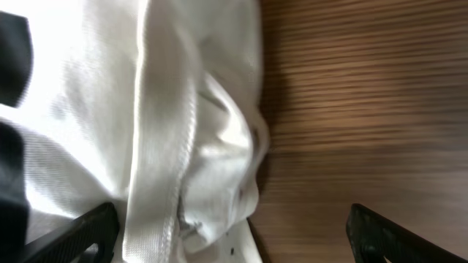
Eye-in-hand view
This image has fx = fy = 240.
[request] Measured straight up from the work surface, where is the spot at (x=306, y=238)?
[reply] 0.0 cm
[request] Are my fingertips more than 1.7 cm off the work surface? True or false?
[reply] true
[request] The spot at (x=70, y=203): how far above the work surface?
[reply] 4.5 cm
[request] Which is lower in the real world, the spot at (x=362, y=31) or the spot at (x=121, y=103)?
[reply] the spot at (x=362, y=31)
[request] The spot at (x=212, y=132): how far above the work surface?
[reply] 3.4 cm
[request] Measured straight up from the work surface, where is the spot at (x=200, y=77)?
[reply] 3.3 cm
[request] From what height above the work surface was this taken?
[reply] 11.4 cm
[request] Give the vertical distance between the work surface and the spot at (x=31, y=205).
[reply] 4.7 cm
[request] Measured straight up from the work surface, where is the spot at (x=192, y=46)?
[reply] 2.9 cm
